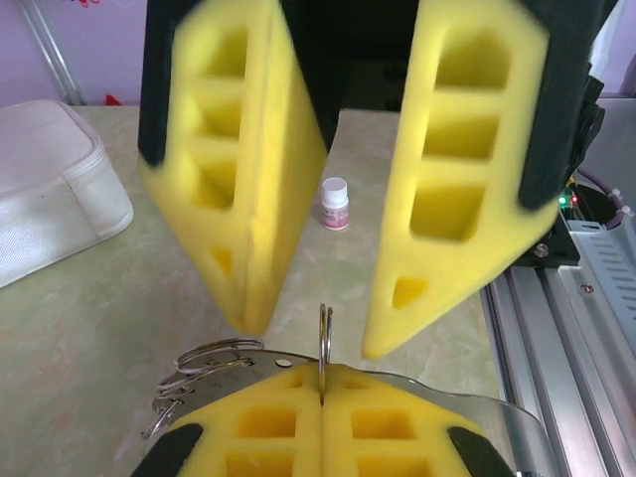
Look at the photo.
what sideways direction should the white case @ (65, 203) move in to be centred in the image horizontally?
right
Going by the image alone, is the white case @ (65, 203) on the right or the left of the small white bottle?
left
Compared with 5.6 cm, is the small white bottle wider? Return a boolean.
false
